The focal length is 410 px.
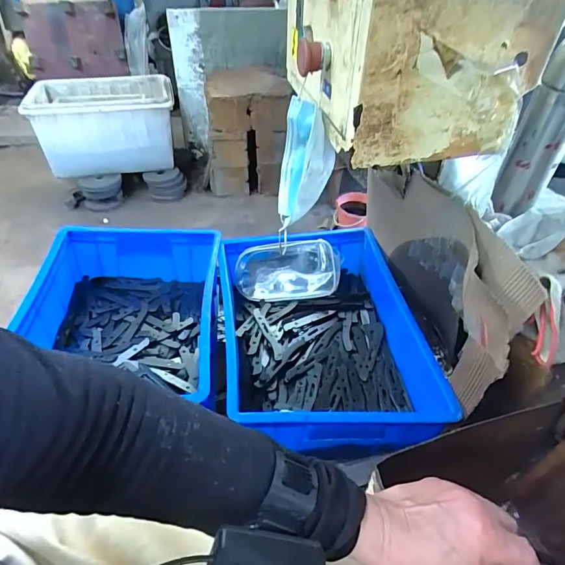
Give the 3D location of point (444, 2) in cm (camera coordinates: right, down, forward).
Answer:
(14.0, -24.2, 35.1)

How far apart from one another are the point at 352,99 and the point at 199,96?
2.00 metres

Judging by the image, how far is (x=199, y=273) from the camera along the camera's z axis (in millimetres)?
860

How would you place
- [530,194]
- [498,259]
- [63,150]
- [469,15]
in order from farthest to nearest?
[63,150], [530,194], [498,259], [469,15]

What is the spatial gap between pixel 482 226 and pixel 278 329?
0.37 meters

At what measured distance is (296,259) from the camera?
0.79 metres

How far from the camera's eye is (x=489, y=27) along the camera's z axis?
1.235 ft

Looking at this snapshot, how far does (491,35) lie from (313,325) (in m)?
0.49

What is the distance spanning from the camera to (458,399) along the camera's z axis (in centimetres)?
53.2

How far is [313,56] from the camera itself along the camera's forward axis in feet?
1.44

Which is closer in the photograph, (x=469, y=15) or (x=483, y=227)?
(x=469, y=15)

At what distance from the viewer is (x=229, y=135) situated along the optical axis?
201.7 centimetres

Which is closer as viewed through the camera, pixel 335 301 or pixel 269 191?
pixel 335 301

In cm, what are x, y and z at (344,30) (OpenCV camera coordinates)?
(6.3, -25.8, 41.7)

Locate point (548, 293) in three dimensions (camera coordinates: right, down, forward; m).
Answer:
(0.269, 0.011, 0.412)

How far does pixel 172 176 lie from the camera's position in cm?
214.3

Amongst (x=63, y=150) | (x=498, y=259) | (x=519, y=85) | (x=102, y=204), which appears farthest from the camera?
(x=102, y=204)

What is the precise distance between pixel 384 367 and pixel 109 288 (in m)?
0.55

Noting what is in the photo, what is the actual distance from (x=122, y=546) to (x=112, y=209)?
2084 millimetres

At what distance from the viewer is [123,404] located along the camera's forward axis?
0.814ft

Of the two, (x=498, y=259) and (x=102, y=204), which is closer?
(x=498, y=259)

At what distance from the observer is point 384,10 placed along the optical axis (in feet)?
1.13

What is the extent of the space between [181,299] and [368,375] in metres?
0.40
